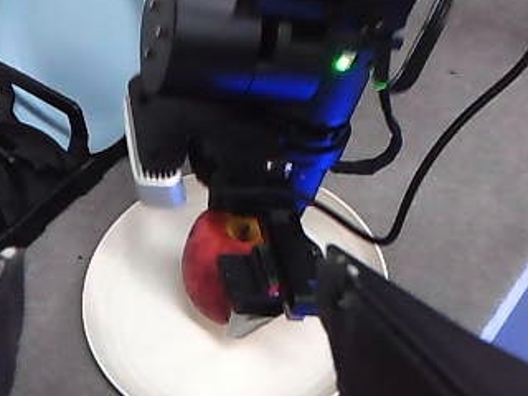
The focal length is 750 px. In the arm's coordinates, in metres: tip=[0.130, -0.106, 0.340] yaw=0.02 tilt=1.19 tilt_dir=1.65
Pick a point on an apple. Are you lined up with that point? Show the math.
Apple: pixel (208, 261)
Where the gripper would land if it went straight down: below the picture
Offset right in the picture ≈ -0.021 m
Offset up in the picture ≈ 0.202 m
Picture right, in the arm's axes = (cos(yaw), sin(yaw)) = (cos(0.02), sin(0.02)) = (1.000, 0.020)
Picture up, in the arm's axes = (-sin(yaw), cos(yaw)) = (-0.020, 1.000)
Move = offset right × picture right + offset up × picture up = -0.021 × (1.000, 0.020) + 0.202 × (-0.020, 1.000) = (-0.025, 0.202) m
Goal = tip + move = (0.130, -0.106) + (-0.025, 0.202) = (0.105, 0.096) m
Distance to move = √((-0.025)² + 0.202²) = 0.204 m
Lined up (within 0.02 m)? 0.204 ≥ 0.02, so no
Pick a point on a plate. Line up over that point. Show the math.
Plate: pixel (144, 334)
Where the gripper would land if it went straight down: below the picture
Offset right in the picture ≈ -0.073 m
Offset up in the picture ≈ 0.195 m
Picture right, in the arm's axes = (cos(yaw), sin(yaw)) = (cos(0.02), sin(0.02)) = (1.000, 0.020)
Picture up, in the arm's axes = (-sin(yaw), cos(yaw)) = (-0.020, 1.000)
Move = offset right × picture right + offset up × picture up = -0.073 × (1.000, 0.020) + 0.195 × (-0.020, 1.000) = (-0.077, 0.194) m
Goal = tip + move = (0.130, -0.106) + (-0.077, 0.194) = (0.053, 0.088) m
Distance to move = √((-0.077)² + 0.194²) = 0.209 m
Already lined up (within 0.02 m)? 0.209 ≥ 0.02, so no
